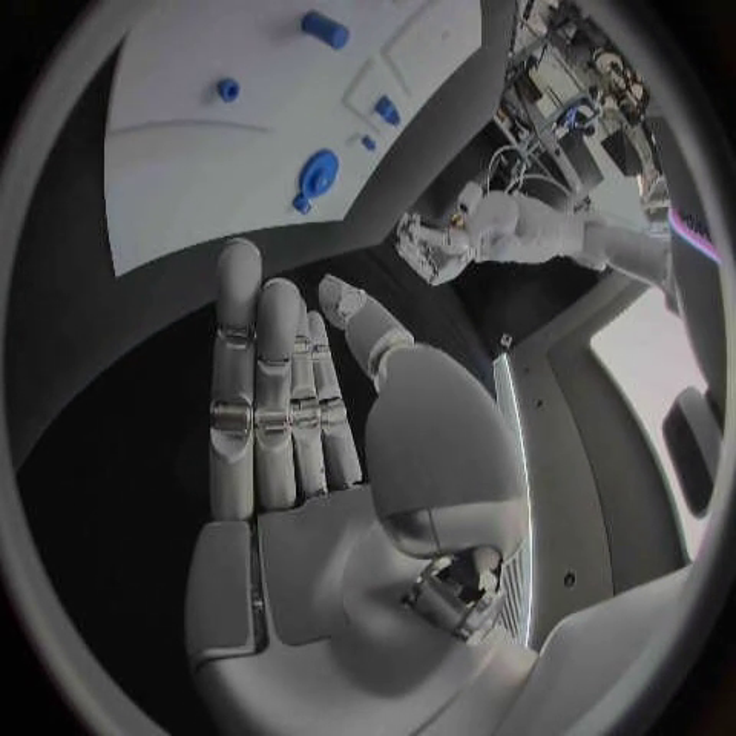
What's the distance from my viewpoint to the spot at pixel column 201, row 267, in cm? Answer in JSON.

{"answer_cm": 19.9}

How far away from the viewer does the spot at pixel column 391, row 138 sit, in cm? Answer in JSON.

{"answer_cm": 27.5}

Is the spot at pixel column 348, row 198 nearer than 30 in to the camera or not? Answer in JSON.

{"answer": true}

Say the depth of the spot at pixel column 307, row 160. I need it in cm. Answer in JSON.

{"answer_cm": 20.2}

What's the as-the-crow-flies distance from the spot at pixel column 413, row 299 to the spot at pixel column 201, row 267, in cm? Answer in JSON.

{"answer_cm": 157.5}

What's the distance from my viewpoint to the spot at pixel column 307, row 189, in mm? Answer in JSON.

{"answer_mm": 231}

